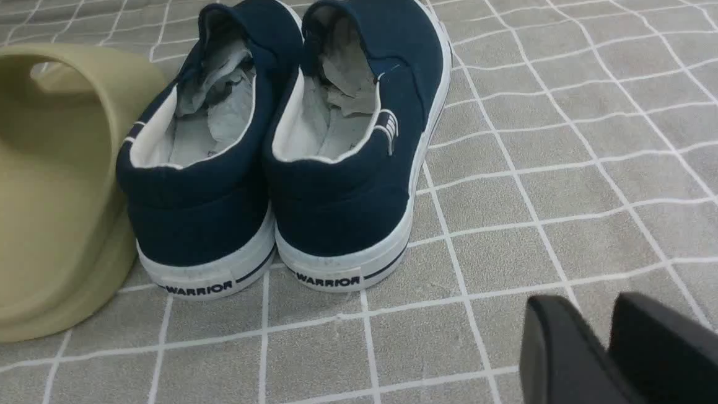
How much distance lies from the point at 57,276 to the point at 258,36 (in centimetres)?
13.6

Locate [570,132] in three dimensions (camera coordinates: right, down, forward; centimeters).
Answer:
(11.7, -3.8, 31.2)

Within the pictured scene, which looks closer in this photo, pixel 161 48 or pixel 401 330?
pixel 401 330

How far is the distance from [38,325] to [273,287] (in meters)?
0.098

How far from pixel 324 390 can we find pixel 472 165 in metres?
0.146

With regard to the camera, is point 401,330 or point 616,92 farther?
point 616,92

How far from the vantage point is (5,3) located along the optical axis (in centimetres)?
52.3

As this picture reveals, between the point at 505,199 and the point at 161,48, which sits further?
the point at 161,48

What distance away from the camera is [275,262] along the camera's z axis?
263mm

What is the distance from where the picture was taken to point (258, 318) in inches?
9.47

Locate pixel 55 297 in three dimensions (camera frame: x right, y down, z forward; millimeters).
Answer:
(-125, 39, 230)

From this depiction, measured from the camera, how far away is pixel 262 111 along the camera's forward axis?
23.9cm

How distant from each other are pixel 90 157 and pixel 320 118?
0.445 feet

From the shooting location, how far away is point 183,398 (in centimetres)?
21.7

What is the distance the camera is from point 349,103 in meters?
0.284

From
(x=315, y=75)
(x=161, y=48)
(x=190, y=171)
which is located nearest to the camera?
(x=190, y=171)

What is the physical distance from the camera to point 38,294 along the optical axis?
22.8 centimetres

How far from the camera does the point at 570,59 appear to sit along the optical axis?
0.366 metres

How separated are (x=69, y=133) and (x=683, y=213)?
327 mm

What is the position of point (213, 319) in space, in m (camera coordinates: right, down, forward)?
(-0.063, 0.051, 0.242)

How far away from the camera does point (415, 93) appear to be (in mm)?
253

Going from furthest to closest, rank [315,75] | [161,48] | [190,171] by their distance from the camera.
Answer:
[161,48]
[315,75]
[190,171]

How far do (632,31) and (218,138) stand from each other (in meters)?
0.290
